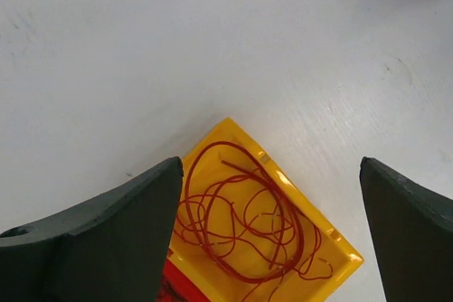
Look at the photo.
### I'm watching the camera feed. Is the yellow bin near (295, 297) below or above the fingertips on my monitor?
Below

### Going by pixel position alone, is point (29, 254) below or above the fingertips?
Below

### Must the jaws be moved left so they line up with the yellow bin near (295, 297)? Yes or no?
No

